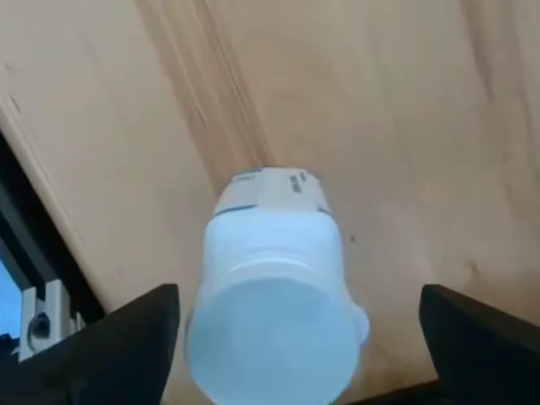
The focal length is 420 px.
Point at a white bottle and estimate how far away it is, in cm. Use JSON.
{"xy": [279, 326], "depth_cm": 8.7}
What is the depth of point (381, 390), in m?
0.20
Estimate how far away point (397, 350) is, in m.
0.20
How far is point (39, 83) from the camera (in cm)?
16.2
